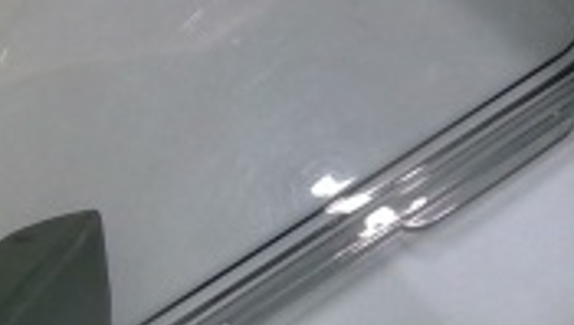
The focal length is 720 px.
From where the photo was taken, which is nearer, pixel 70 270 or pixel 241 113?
pixel 70 270

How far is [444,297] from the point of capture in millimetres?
130

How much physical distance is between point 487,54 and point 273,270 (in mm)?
68

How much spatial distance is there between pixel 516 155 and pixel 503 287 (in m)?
0.028

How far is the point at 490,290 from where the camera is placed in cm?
12.9

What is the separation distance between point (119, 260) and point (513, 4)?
106mm

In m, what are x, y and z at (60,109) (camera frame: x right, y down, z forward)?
(-0.055, -0.013, 0.182)

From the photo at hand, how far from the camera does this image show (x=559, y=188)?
136mm

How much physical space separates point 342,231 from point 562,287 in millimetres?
43

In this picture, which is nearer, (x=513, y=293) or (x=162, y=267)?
(x=513, y=293)

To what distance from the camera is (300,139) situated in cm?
15.8

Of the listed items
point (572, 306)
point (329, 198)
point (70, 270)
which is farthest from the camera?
point (329, 198)

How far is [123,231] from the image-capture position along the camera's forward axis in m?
0.157

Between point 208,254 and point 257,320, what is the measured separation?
19 millimetres

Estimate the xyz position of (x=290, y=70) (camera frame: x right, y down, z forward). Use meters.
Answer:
(0.001, -0.021, 0.170)

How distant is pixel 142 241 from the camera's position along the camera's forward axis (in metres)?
0.154

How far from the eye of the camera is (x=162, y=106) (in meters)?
0.174

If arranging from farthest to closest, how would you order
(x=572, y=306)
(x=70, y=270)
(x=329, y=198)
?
1. (x=329, y=198)
2. (x=572, y=306)
3. (x=70, y=270)

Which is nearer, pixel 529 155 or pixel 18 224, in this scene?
pixel 529 155

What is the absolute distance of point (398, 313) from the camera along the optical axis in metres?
0.131

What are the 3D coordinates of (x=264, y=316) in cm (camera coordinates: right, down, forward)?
(-0.4, 3.0, 13.7)

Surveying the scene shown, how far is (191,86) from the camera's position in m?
0.175

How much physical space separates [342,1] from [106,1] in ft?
0.216
